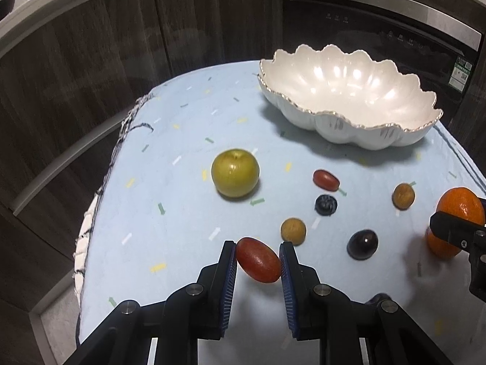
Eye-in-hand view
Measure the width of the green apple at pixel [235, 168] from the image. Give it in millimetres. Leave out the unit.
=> 45
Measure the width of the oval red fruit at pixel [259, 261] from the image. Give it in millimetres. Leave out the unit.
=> 18
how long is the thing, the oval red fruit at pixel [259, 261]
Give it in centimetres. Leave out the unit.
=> 2.9
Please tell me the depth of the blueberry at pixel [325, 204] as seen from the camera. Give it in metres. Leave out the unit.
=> 0.205
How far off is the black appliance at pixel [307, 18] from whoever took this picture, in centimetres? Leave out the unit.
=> 51.2
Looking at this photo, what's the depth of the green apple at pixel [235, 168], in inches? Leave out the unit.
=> 8.0
